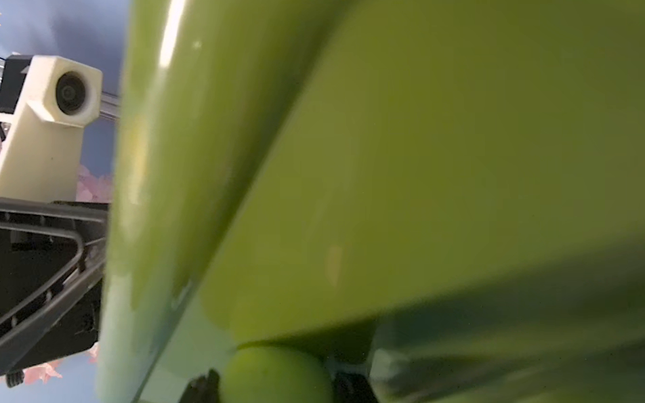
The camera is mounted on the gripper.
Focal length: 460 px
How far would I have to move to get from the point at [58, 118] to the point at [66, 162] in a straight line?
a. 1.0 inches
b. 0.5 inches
a
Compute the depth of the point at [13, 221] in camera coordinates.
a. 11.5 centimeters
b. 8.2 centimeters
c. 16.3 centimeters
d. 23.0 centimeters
c
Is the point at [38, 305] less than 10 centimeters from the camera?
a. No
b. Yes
a
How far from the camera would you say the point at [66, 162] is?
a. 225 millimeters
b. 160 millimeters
a
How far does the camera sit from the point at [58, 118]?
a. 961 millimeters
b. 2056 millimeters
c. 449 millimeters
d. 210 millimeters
d
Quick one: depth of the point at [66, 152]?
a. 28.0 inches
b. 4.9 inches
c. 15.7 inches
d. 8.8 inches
d
